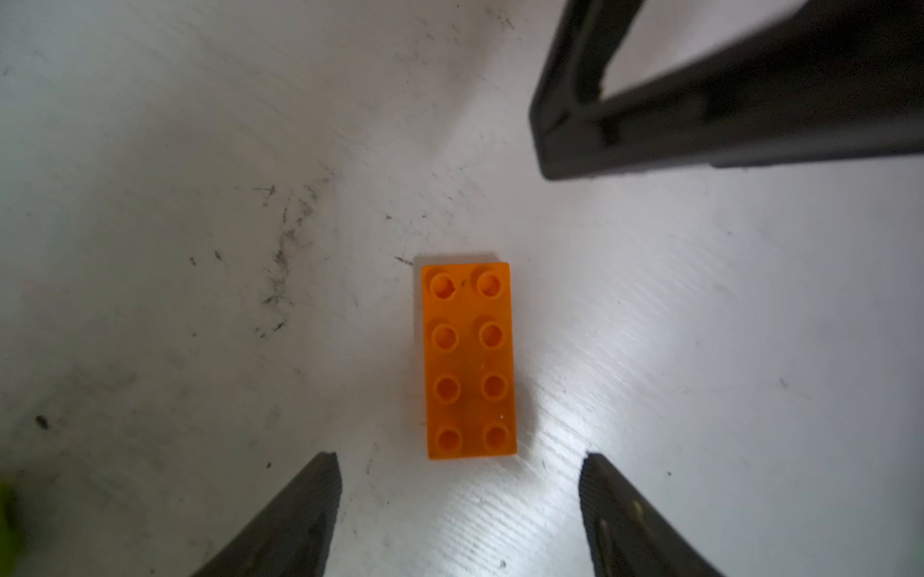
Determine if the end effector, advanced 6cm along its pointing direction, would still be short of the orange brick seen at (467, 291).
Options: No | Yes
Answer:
No
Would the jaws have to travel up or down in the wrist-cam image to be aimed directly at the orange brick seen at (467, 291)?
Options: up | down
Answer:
up
